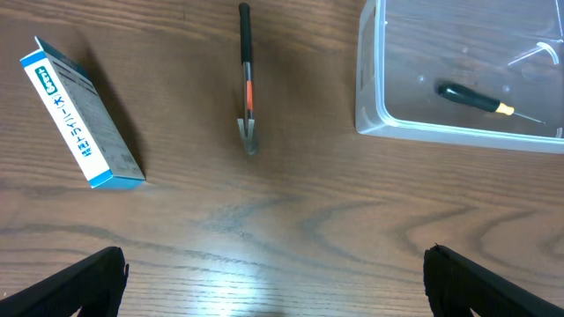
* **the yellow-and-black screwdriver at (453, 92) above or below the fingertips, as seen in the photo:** above
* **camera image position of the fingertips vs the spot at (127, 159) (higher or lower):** lower
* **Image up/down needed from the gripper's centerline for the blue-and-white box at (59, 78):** up
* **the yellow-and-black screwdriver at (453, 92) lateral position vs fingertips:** 212 millimeters right
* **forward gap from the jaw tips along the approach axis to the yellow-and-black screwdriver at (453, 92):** 287 millimeters
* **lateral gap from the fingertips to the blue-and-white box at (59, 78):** 199 millimeters left
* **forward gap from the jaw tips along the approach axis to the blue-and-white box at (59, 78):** 185 millimeters
